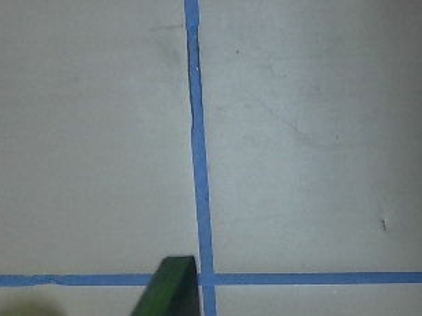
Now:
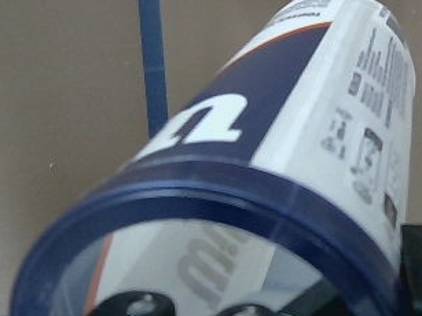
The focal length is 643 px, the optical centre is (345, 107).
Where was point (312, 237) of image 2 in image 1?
moved
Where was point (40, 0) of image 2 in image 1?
out of view
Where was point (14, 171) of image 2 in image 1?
out of view
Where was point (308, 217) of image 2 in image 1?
moved
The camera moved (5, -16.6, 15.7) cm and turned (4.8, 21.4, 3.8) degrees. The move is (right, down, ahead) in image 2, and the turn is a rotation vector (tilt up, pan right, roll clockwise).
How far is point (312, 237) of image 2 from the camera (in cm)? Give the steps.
Same point in image 1: it moved, so can't triangulate
Estimated depth ≈ 11.3 cm
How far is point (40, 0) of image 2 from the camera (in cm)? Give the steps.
Same point in image 1: out of view, so can't triangulate
Estimated depth ≈ 26.8 cm
